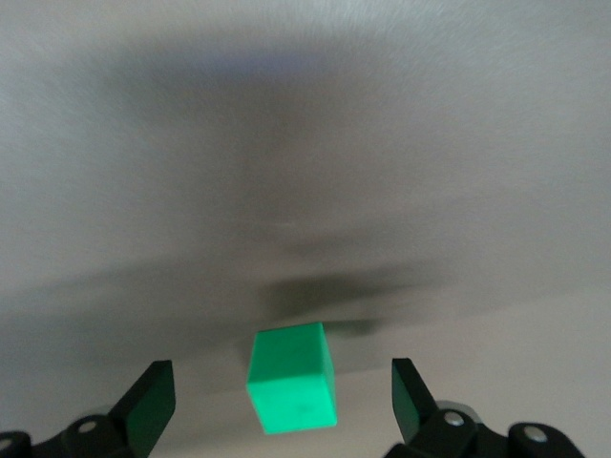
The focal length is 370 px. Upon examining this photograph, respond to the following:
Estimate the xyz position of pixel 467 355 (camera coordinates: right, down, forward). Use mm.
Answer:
(85, 67, 196)

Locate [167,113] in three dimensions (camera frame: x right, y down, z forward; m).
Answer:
(-0.054, -0.045, 0.140)

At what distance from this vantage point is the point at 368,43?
0.424ft

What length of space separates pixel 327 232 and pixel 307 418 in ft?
0.280

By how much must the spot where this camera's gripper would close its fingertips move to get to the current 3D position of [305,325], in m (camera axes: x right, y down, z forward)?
(0.009, -0.012, 0.023)

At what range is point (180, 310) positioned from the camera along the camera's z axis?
0.183 m

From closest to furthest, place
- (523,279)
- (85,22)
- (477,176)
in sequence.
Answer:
(85,22), (477,176), (523,279)

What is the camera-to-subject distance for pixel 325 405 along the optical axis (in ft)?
0.538

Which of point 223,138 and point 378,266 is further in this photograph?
point 378,266

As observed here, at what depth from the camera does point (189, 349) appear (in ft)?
0.641

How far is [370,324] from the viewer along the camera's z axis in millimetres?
187

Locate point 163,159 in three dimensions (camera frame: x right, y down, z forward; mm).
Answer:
(-58, -29, 149)

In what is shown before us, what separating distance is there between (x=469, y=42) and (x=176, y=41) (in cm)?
10.3

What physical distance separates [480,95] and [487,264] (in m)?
0.076

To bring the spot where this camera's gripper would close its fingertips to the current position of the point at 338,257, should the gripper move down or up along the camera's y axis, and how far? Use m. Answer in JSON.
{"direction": "up", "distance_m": 0.048}

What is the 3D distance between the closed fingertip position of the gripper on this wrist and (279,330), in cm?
2.6

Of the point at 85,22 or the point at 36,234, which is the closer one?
the point at 85,22

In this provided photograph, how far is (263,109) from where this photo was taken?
0.140 meters

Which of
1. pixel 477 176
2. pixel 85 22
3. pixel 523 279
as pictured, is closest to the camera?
pixel 85 22

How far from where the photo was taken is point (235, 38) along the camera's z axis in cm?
12.9

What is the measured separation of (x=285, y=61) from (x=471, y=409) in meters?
0.211

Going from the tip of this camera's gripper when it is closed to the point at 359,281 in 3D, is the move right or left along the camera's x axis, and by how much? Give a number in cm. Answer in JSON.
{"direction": "right", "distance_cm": 3.5}

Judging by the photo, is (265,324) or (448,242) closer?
(448,242)

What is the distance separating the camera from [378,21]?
126 millimetres

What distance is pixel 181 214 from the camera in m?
0.160

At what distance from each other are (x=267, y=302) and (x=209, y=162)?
7.3 cm
